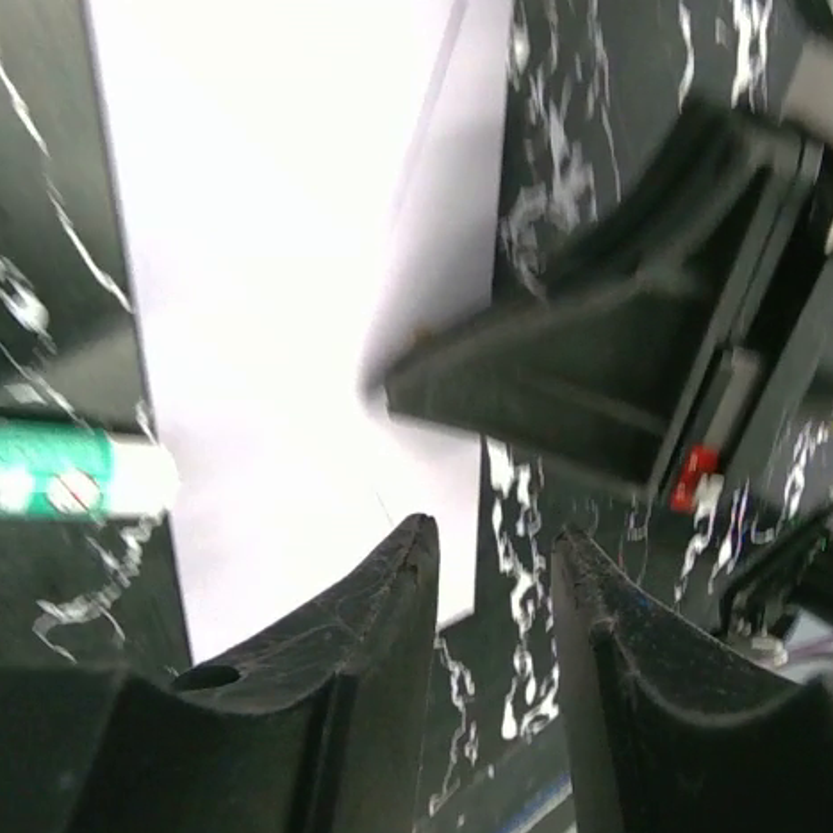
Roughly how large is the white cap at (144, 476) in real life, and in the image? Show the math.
Real span: about 1.8 cm
Endpoints: (141, 515), (147, 441)
Span in the image = sqrt((147 - 141)^2 + (515 - 441)^2) = 74 px
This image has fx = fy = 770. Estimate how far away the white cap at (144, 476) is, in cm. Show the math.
Depth = focal length * real span / span in the image = 770 * 1.8 / 74 = 18.7 cm
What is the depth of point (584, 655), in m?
0.09
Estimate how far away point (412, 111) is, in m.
0.21
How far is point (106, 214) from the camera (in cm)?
16.7
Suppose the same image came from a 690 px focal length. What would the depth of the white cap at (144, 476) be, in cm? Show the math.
Depth = focal length * real span / span in the image = 690 * 1.8 / 74 = 16.8 cm
